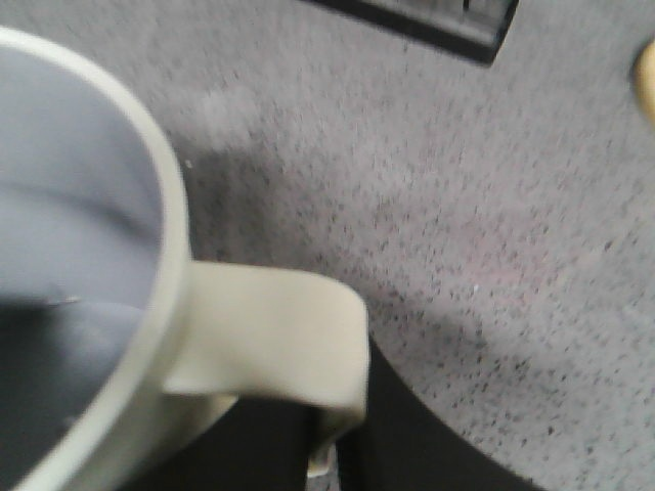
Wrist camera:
closer: the spot at pixel x=441, y=49 or the spot at pixel x=166, y=246: The spot at pixel x=166, y=246.
the spot at pixel x=646, y=430 depth: 195 mm.
camera-to-spot at pixel x=577, y=362 distance: 206 mm.
